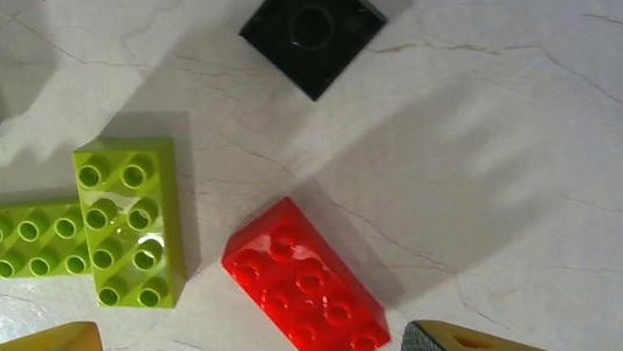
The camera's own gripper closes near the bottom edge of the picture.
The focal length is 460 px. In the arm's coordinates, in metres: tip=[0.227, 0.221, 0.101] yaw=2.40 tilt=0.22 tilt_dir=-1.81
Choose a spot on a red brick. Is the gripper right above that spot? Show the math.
Red brick: pixel (305, 284)
Spot straight below the gripper: (273, 218)
Error right in the image: about 0.012 m
Error up in the image: about -0.023 m
Image right, in the arm's axes = (cos(yaw), sin(yaw)) = (cos(2.40), sin(2.40)) = (-0.737, 0.675)
Image up, in the arm's axes = (-sin(yaw), cos(yaw)) = (-0.675, -0.737)
Move = error right * image right + error up * image up = 0.012 * (-0.737, 0.675) + (-0.023) * (-0.675, -0.737) = (0.007, 0.025) m
New position = tip + move = (0.227, 0.221) + (0.007, 0.025) = (0.234, 0.246) m
Length of the move = sqrt(0.007^2 + 0.025^2) = 0.026 m
Lined up (within 0.02 m)? 0.026 >= 0.02, so no
